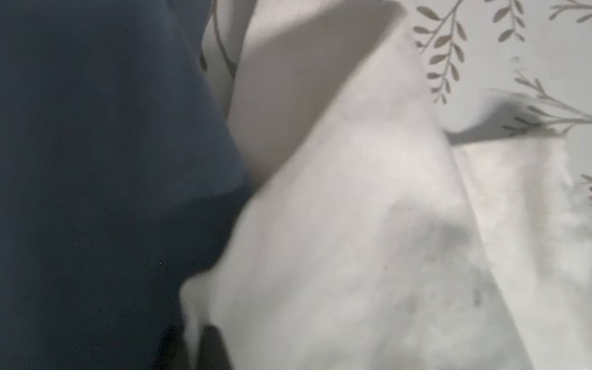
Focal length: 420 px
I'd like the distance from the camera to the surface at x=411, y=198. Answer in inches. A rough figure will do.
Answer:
About 5 inches.
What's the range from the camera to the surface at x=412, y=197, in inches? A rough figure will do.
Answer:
About 5 inches.
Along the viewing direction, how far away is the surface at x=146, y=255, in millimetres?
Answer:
About 103 millimetres.
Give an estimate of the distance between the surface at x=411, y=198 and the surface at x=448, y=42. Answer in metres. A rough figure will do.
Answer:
About 0.06 metres.
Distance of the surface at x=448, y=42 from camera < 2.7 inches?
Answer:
No.
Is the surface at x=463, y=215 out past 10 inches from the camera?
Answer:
No.
